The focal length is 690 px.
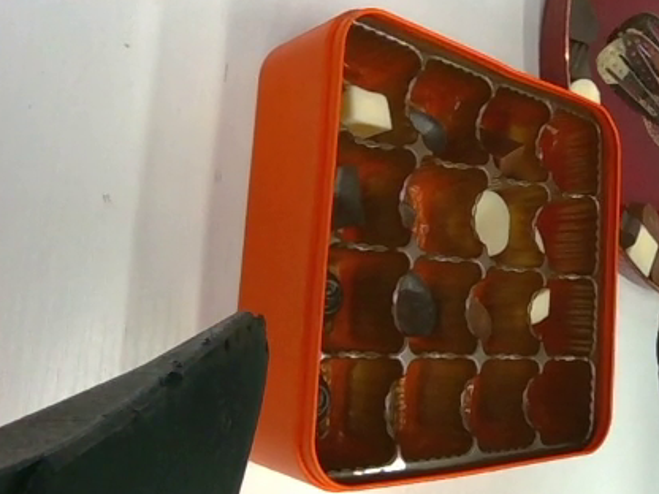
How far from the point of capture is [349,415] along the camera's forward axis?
281mm

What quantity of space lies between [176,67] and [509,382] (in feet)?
0.659

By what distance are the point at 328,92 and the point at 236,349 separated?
0.472 feet

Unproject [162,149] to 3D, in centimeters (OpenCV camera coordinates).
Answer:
(-6.2, -3.7, 27.9)

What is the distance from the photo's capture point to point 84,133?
10.41 inches

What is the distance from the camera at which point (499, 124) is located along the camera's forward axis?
331mm

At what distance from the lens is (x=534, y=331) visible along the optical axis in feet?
1.125

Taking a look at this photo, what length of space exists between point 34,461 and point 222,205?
21.5 centimetres

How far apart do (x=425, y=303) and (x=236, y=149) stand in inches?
4.03

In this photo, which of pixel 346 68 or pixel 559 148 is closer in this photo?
pixel 346 68

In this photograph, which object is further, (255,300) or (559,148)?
(559,148)

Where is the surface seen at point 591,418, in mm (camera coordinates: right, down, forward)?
(133, 89, 334)

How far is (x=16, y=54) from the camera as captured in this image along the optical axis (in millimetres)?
254

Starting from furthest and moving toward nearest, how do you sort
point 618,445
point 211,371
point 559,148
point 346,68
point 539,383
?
1. point 618,445
2. point 559,148
3. point 539,383
4. point 346,68
5. point 211,371

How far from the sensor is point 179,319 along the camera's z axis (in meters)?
0.281

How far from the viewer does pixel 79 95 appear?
26.4 cm

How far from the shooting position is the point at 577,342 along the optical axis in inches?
13.49

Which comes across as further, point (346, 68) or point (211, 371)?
point (346, 68)

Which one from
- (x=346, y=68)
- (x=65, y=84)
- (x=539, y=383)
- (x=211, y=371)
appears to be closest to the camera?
(x=211, y=371)

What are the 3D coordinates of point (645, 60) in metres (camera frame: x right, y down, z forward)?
(0.192, -0.115, 0.390)

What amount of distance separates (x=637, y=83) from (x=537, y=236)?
0.445 feet

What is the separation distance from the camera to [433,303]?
30.1cm

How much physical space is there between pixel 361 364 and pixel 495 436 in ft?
0.254
